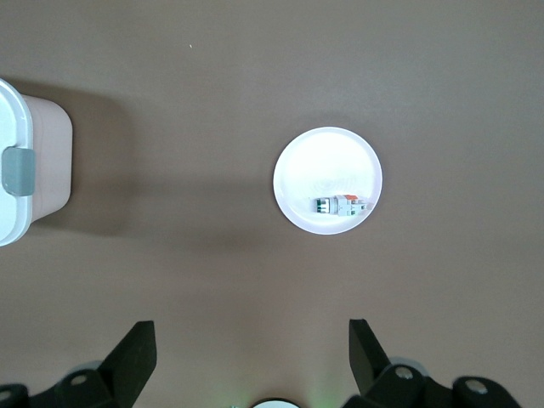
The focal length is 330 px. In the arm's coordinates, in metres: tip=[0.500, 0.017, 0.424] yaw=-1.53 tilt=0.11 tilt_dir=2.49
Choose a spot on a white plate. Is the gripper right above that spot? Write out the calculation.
White plate: at (329, 161)
Where the gripper would land: (281, 191)
Gap right in the image ≈ 0.082 m
Gap up in the image ≈ 0.051 m
Image right, in the arm's axes = (cos(yaw), sin(yaw)) = (cos(-1.53), sin(-1.53)) = (0.041, -0.999)
Image up, in the arm's axes = (-sin(yaw), cos(yaw)) = (0.999, 0.041)
Move = gap right · image right + gap up · image up = 0.082 · (0.041, -0.999) + 0.051 · (0.999, 0.041) = (0.054, -0.080) m
Target = tip + move = (0.500, 0.017) + (0.054, -0.080) = (0.554, -0.063) m
Distance to move = √(0.054² + (-0.080)²) = 0.097 m
Lined up (within 0.02 m)? 0.097 ≥ 0.02, so no
